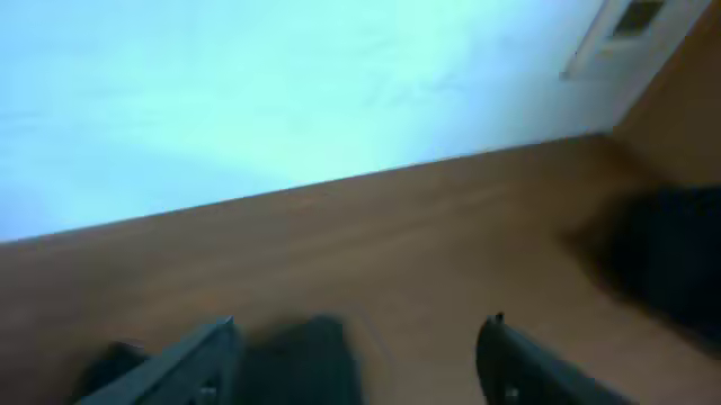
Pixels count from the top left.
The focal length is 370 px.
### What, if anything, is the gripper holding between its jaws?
The gripper does not appear to be holding anything between its jaws.

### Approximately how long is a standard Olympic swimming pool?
50 metres

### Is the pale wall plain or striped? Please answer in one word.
Plain

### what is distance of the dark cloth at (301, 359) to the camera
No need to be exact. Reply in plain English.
It's about 35cm away.

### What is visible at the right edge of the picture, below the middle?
A dark, blurry object

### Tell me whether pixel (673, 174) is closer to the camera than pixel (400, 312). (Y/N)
N

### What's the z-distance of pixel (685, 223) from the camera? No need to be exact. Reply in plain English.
About 44cm.

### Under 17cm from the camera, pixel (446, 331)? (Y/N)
N

